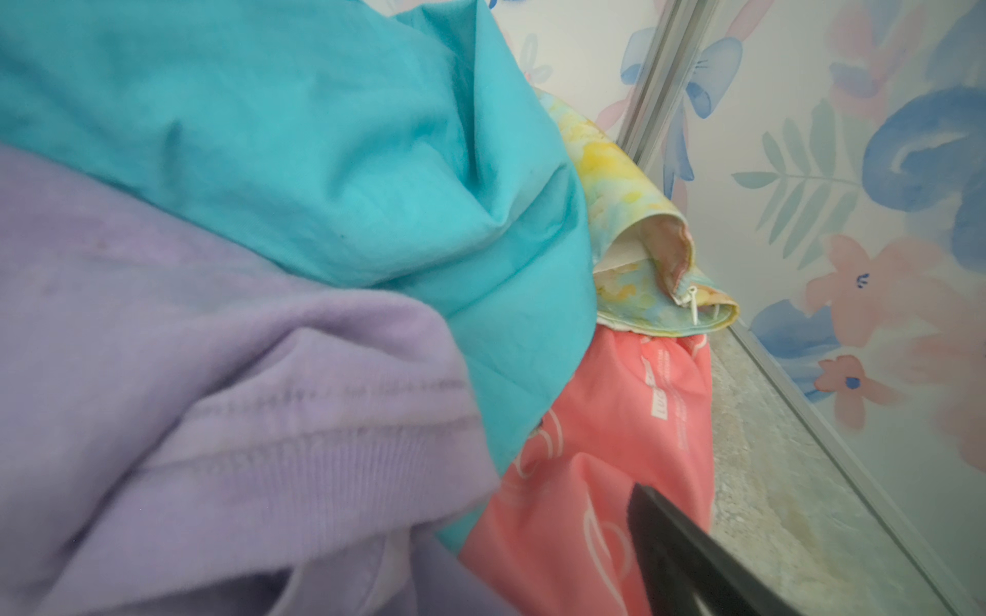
Which side should I shove the teal garment at (319, 160) from, right or left, so it slides out of the frame across the closer side edge?
right

Is it true that the part of the teal garment at (319, 160) is anywhere but the right half of the image?
yes

